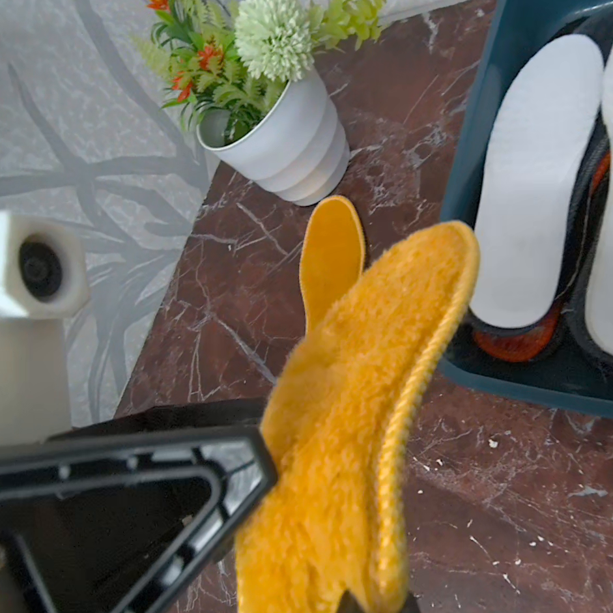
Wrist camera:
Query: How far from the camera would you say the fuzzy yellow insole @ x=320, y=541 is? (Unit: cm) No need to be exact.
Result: 9
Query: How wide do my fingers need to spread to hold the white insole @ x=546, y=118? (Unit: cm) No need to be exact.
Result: 6
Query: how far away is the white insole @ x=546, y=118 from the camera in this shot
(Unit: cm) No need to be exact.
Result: 32
